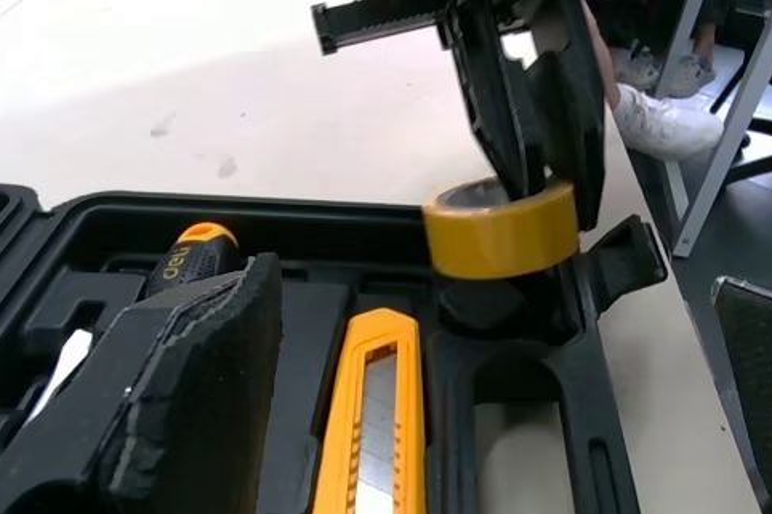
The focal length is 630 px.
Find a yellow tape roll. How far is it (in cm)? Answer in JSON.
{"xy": [484, 236], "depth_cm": 17.0}
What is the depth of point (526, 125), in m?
0.187
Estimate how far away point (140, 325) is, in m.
0.067
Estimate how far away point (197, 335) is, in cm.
6.6
